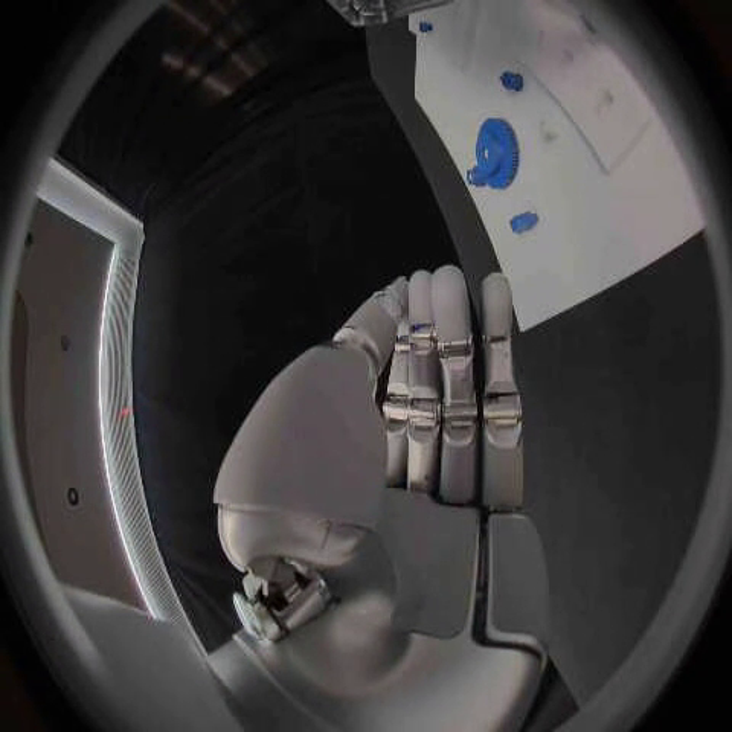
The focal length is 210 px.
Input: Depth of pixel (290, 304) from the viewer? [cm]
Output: Around 63.7 centimetres
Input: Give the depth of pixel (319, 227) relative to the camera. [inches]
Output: Around 25.1 inches
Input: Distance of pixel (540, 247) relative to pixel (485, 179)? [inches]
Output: Around 3.3 inches
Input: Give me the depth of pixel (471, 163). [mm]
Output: Around 199 millimetres
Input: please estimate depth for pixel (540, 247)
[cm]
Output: Around 14.3 centimetres
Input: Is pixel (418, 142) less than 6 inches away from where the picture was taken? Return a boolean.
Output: False
